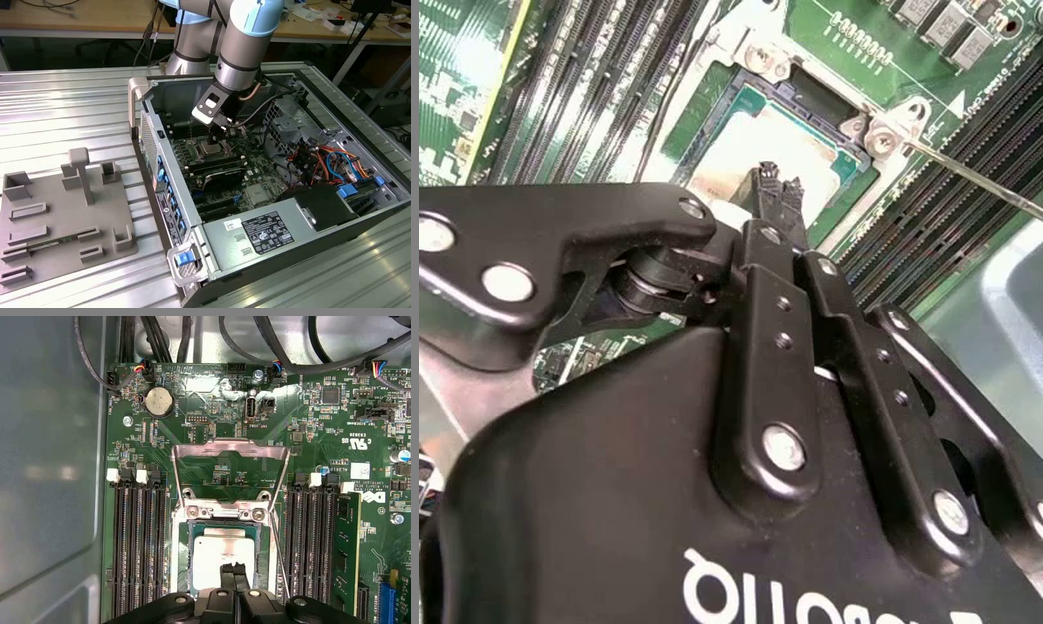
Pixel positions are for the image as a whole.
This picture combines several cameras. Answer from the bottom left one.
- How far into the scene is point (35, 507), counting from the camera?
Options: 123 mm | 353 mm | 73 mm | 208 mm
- 123 mm
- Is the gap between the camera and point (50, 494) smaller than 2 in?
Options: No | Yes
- No
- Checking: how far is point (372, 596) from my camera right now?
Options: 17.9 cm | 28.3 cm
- 17.9 cm
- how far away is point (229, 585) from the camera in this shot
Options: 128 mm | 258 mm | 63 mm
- 128 mm
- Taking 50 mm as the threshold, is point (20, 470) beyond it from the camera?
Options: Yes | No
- Yes
